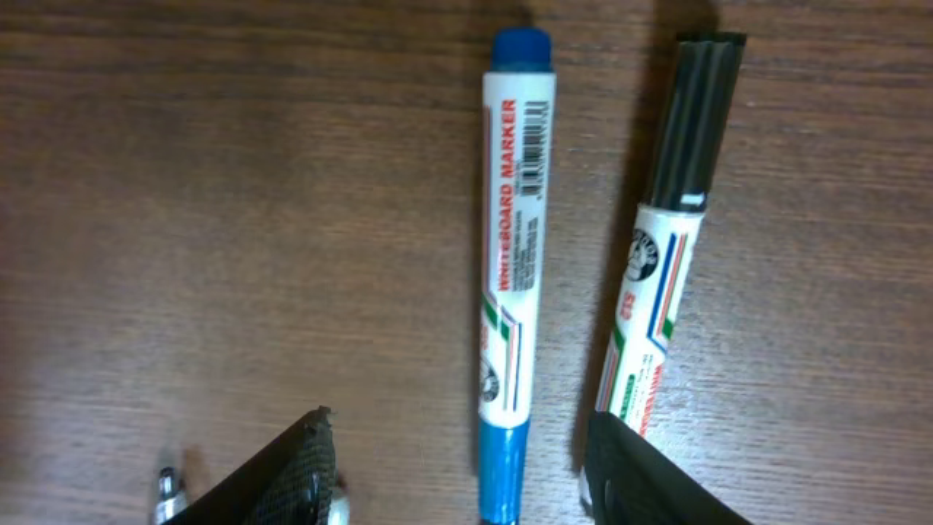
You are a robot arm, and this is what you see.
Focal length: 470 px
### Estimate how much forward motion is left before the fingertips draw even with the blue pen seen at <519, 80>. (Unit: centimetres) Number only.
3.7

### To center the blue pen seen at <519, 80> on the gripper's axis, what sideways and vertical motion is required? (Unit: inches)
0.5 right, then 2.5 up

